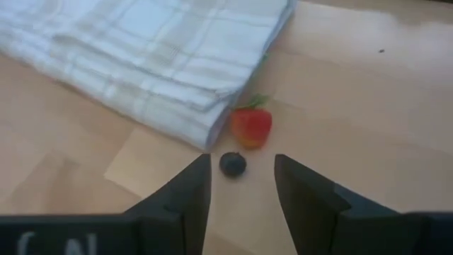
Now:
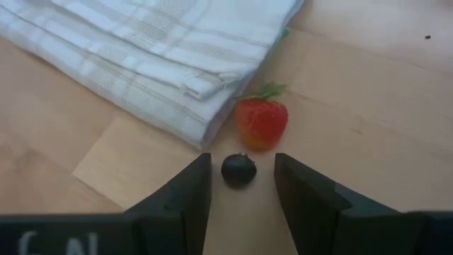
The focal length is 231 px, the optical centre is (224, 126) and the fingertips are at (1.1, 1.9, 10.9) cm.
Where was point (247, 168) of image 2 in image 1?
[240, 162]
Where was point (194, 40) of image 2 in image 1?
[194, 65]
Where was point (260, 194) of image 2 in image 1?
[252, 183]
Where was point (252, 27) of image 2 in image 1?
[239, 53]
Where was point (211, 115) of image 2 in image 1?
[212, 122]
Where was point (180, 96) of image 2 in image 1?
[187, 109]
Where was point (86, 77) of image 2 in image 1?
[111, 99]
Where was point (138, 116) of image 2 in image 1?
[154, 127]
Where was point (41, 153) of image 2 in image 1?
[76, 162]
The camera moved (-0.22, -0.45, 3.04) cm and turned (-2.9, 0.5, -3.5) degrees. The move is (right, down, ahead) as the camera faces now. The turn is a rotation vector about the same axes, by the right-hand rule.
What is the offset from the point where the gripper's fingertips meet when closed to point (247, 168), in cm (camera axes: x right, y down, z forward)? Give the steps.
Same point in image 1: (240, 162)
Lens distortion: small
Without the rotation = (240, 162) rotated by (2.9, -0.5, 3.5) degrees = (236, 151)
Shift in y = 151 - 168 = -17 px
Pixels from centre = 151 - 126 = 25 px
Depth = (focal length * move down - pixels from centre * move ahead) / shift = (231 * (-0.45) - 25 * 3.04) / (-17) = (-103.95 - 76) / (-17) = -179.95 / (-17) = 10.6 cm
Right of the camera = (x - centre x) * depth / focal length = (247 - 224) * 10.6 / 231 = 1.1 cm
Down from the camera = (y - centre y) * depth / focal length = (168 - 126) * 10.6 / 231 = 1.9 cm
From the fingertips = (right, down, depth) - fingertips = (1.1, 1.9, 10.6) - (1.1, 1.9, 10.9) = (0.0, 0.0, -0.3) cm
Is that point where the fingertips would close? yes
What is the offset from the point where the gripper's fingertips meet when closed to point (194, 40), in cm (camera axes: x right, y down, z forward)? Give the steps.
Same point in image 1: (194, 65)
Lens distortion: small, but the shift is too small to rely on once the turn is undone
Depth by eye ≈ 11.7 cm
Right of the camera = (x - centre x) * depth / focal length = (194 - 224) * 11.7 / 231 = -1.5 cm
Down from the camera = (y - centre y) * depth / focal length = (40 - 126) * 11.7 / 231 = -4.4 cm
From the fingertips = (right, down, depth) - fingertips = (-1.5, -4.4, 11.7) - (1.1, 1.9, 10.9) = (-2.6, -6.3, 0.8) cm
Is that point where the fingertips would close? no
